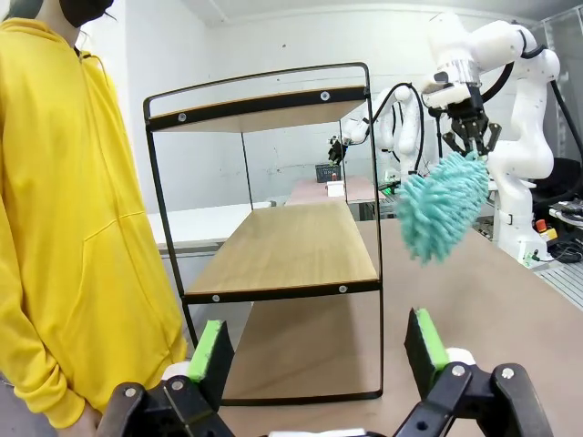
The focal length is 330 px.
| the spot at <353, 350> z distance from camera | 0.449 m |
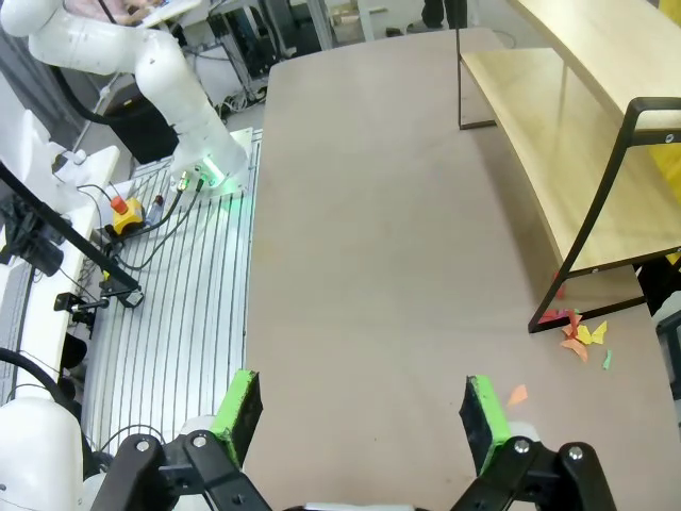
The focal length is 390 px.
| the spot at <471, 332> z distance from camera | 0.480 m |
